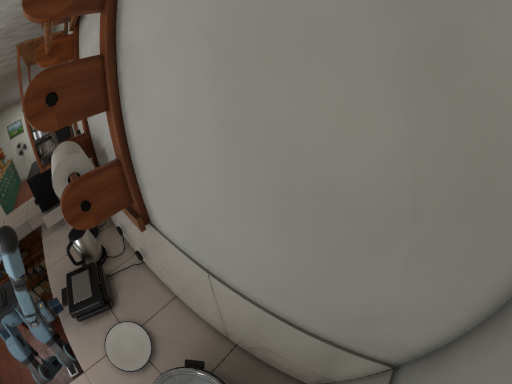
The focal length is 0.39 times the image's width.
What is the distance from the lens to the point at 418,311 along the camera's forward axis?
11.5 cm

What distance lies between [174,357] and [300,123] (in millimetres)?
814

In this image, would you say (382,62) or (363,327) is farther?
(363,327)

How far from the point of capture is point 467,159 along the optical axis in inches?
2.44

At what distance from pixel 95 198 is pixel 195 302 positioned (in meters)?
0.44

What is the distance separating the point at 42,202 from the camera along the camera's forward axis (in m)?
0.77

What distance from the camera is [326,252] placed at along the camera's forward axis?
0.15 m

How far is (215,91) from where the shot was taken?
0.468 ft

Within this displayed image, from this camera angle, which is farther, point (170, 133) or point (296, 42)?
point (170, 133)

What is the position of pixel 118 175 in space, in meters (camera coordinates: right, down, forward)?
(-0.266, -0.032, 0.319)

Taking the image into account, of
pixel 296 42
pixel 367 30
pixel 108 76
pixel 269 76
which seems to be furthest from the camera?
pixel 108 76

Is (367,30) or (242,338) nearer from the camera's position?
(367,30)

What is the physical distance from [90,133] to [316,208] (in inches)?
31.85

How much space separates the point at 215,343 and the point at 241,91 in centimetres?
78.0

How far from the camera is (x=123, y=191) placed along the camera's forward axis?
1.112 ft

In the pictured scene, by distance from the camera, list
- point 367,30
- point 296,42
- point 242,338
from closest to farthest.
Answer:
point 367,30 → point 296,42 → point 242,338

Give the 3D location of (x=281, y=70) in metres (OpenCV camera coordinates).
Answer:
(0.016, -0.075, 0.106)

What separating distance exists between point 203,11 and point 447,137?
190 millimetres

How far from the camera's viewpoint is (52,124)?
17.6 centimetres

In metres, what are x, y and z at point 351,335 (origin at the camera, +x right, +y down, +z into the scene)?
(0.122, 0.183, 0.185)

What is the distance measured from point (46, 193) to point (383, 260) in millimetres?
1649

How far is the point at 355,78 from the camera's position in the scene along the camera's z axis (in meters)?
0.09

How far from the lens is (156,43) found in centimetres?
15.3
